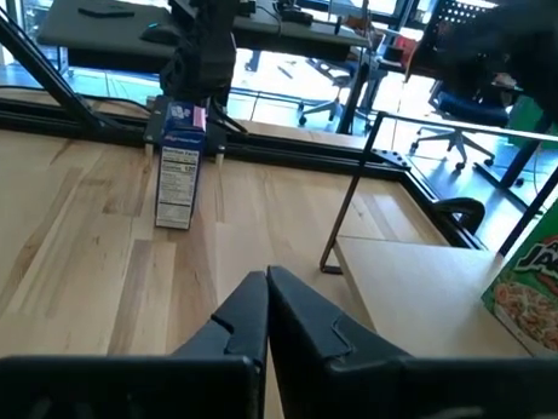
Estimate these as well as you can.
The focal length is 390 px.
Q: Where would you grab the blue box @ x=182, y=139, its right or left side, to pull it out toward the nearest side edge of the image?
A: left
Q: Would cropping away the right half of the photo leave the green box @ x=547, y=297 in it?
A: no
